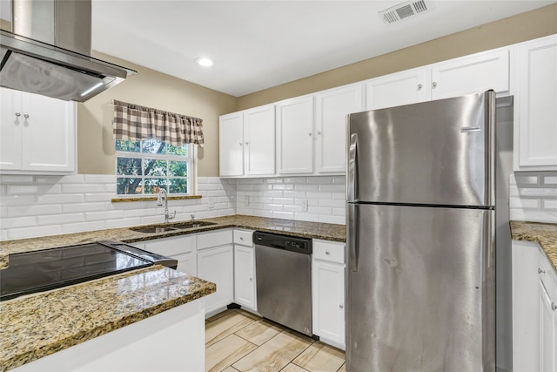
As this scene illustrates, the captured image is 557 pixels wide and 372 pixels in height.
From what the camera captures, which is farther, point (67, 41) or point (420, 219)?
point (420, 219)

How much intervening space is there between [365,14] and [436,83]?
2.29 ft

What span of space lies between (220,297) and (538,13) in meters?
3.37

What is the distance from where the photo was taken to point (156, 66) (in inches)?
114

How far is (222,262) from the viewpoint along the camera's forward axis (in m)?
2.83

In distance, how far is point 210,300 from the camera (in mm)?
2719

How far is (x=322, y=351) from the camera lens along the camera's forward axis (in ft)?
7.45

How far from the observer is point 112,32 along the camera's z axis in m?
2.23

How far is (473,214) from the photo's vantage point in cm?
156

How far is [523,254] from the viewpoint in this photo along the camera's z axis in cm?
156

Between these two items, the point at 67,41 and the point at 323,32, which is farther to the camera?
the point at 323,32

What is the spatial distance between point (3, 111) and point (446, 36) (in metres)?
3.21

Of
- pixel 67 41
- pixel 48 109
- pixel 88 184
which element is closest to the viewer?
pixel 67 41

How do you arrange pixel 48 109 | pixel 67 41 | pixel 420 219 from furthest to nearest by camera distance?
1. pixel 48 109
2. pixel 420 219
3. pixel 67 41

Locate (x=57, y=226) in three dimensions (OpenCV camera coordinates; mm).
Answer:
(-1767, 326, 2316)

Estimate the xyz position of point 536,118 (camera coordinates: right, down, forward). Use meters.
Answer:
(1.54, -0.40, 1.73)

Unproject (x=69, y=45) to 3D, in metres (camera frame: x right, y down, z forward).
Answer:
(-0.99, -0.66, 1.37)

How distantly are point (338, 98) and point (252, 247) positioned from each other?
5.20 ft

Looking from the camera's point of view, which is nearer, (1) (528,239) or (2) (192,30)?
(1) (528,239)

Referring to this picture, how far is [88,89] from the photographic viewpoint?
1.58m

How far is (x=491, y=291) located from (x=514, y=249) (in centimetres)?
28

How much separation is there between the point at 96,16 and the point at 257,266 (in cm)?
231

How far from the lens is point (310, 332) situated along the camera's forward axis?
237 cm
